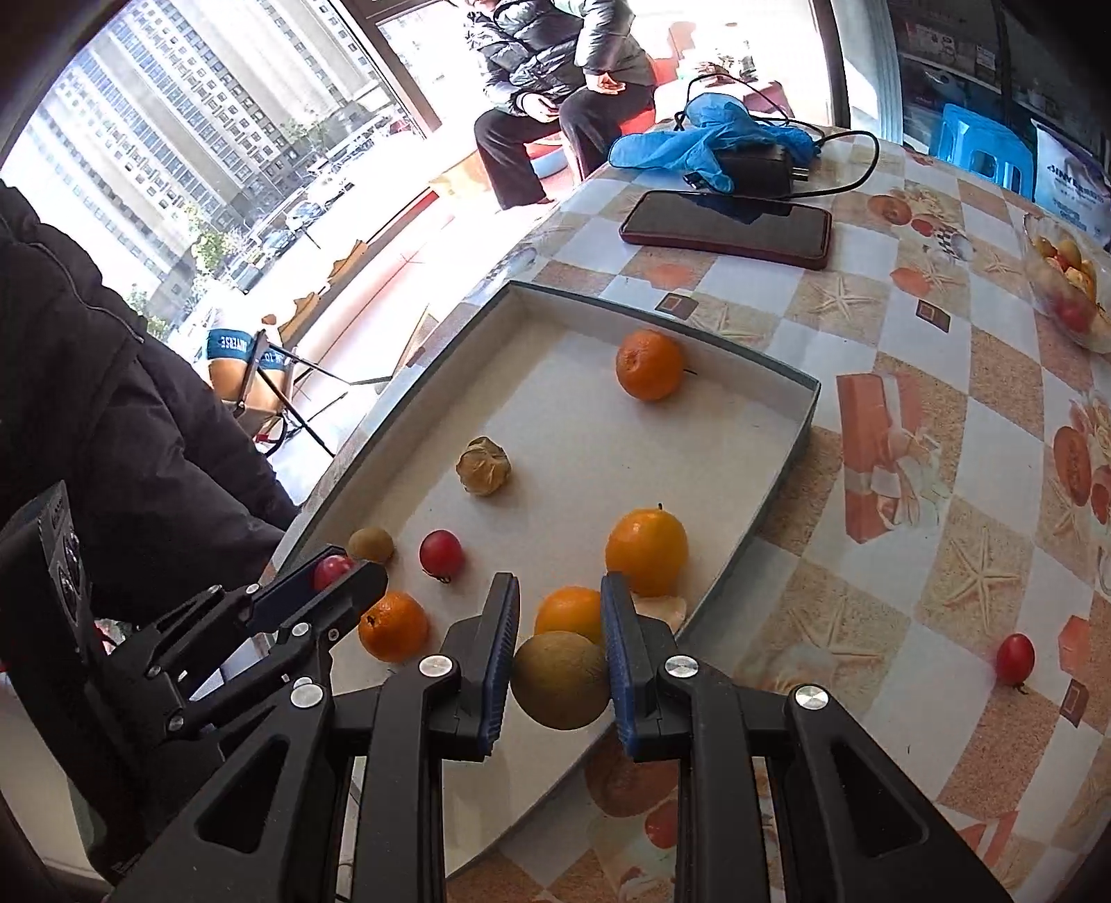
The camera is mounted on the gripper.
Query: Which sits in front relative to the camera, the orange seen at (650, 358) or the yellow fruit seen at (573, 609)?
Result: The yellow fruit, it seems.
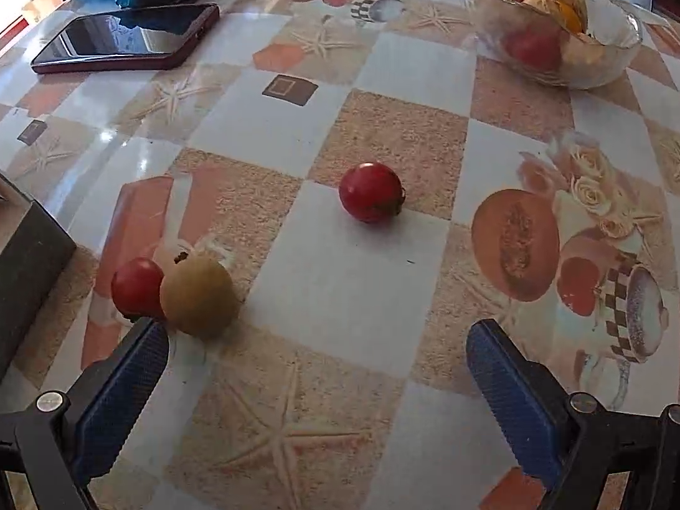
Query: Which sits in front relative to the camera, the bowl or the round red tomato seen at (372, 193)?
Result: The round red tomato, it seems.
